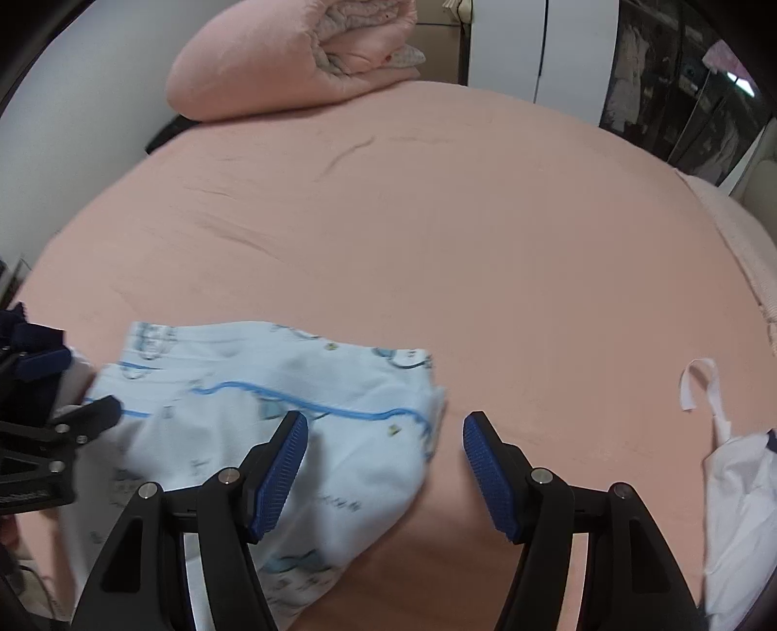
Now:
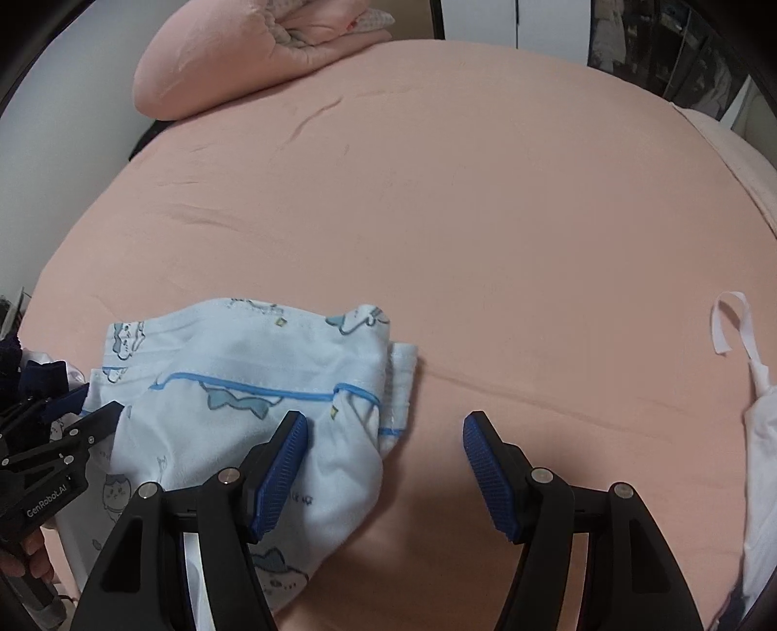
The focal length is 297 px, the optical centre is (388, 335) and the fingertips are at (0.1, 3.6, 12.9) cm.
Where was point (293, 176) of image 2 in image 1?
[330, 212]
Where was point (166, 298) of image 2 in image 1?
[200, 308]
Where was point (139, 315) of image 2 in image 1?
[169, 319]
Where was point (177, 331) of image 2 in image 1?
[213, 344]
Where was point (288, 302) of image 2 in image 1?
[325, 332]
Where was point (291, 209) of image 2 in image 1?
[328, 244]
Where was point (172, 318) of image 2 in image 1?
[207, 330]
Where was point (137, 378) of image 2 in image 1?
[163, 380]
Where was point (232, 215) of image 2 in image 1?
[268, 239]
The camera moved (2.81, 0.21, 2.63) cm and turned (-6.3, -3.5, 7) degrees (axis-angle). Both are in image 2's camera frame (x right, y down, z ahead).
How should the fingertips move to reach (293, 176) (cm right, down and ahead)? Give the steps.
Match in image 1: (330, 212)
Lens distortion: too large to triangulate
Estimated depth ≈ 21.9 cm
Right of the camera ≈ -8.2 cm
Down from the camera ≈ -13.7 cm
Offset = (right, down, depth) - fingertips = (-8.2, -13.7, 21.9) - (0.1, 3.6, 12.9) = (-8.3, -17.3, 9.0) cm
Is that point where the fingertips would close? no
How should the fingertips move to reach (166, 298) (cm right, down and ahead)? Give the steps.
Match in image 1: (200, 308)
Lens distortion: too large to triangulate
Estimated depth ≈ 17.9 cm
Right of the camera ≈ -17.1 cm
Down from the camera ≈ -2.8 cm
Offset = (right, down, depth) - fingertips = (-17.1, -2.8, 17.9) - (0.1, 3.6, 12.9) = (-17.2, -6.4, 5.0) cm
Is that point where the fingertips would close? no
